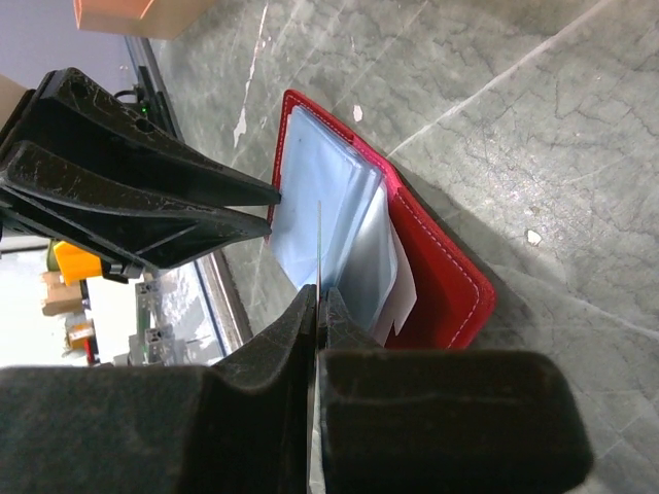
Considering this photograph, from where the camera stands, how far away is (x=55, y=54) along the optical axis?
70.1 cm

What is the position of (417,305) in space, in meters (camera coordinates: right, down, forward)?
(0.031, 0.024, 0.156)

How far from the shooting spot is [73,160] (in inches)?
8.18

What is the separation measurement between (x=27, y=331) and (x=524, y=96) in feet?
11.005

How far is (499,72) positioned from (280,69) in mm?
152

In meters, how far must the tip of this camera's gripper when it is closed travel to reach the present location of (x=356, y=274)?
0.034

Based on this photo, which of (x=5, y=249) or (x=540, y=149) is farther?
(x=5, y=249)

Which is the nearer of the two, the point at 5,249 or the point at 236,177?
the point at 236,177

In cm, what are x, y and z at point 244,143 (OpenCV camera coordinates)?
(-6.9, -7.5, 30.3)

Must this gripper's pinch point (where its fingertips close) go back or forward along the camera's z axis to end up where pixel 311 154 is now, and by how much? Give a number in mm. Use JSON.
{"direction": "forward", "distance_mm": 50}

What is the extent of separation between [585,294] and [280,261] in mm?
176

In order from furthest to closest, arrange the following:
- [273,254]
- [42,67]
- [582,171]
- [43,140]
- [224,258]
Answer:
[42,67] > [224,258] > [273,254] > [43,140] > [582,171]

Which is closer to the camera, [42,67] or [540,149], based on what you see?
[540,149]

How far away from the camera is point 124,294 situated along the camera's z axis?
2662 mm

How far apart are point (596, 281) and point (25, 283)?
3502 mm

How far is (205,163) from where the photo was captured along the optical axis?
221 millimetres

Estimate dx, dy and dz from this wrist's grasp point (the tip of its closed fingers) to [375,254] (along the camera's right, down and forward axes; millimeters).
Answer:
(19, -12, 18)

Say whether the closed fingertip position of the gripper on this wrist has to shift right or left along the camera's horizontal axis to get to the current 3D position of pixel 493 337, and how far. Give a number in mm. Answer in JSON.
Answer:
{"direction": "right", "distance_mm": 56}

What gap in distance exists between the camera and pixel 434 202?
151 millimetres

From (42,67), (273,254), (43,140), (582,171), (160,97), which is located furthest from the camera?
(42,67)

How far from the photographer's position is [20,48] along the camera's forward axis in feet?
2.216

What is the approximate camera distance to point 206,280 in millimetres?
448

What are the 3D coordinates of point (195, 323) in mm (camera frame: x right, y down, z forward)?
(-193, 108, 548)

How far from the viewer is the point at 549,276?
0.117m

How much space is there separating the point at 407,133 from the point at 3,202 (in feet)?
0.605

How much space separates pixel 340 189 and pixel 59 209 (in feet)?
0.442

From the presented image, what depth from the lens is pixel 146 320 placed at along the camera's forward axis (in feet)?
3.229
